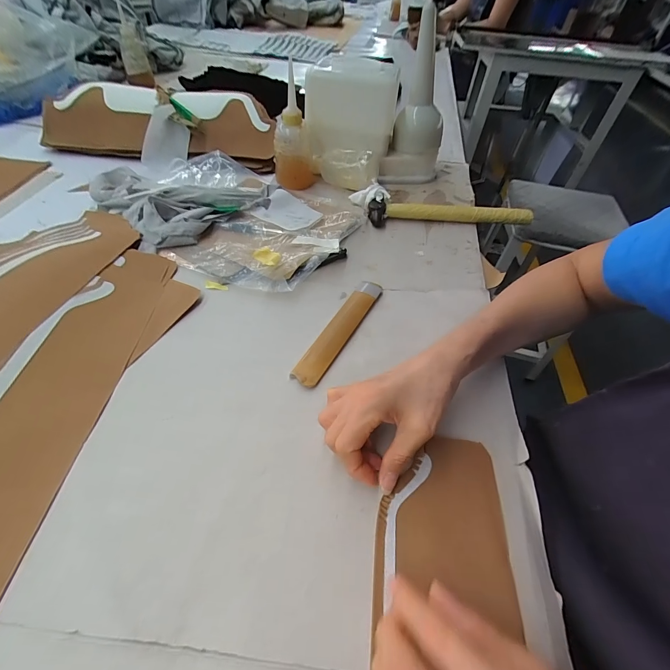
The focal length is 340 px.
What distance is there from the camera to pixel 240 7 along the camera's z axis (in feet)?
6.463

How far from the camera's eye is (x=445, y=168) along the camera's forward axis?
708 millimetres

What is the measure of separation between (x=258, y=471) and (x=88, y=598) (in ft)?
0.436

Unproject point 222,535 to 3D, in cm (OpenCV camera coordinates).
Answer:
(-8.5, 15.1, 25.6)

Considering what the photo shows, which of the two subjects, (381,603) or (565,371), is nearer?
(381,603)

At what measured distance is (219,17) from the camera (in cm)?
182.0

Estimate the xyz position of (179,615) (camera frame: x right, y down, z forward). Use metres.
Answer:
(-0.104, 0.187, 0.227)

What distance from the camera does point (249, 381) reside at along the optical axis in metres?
0.347

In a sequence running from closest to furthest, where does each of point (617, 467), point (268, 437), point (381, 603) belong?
point (617, 467), point (381, 603), point (268, 437)

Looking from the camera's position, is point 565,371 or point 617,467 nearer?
point 617,467

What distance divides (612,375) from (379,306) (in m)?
0.250

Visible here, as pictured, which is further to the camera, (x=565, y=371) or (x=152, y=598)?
(x=565, y=371)

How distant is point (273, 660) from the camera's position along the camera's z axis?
0.215 meters

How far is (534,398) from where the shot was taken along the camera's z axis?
1.228 feet

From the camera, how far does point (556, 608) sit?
0.784 feet

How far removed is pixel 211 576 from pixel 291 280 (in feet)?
1.018

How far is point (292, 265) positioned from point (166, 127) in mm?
436

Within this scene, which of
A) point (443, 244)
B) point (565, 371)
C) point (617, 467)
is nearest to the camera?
point (617, 467)

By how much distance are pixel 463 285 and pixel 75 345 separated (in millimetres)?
458

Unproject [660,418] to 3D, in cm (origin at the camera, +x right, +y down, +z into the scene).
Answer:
(18.5, 4.7, 19.4)

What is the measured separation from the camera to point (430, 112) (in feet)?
1.953

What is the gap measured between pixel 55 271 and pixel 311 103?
1.718ft

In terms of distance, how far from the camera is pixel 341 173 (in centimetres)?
59.2
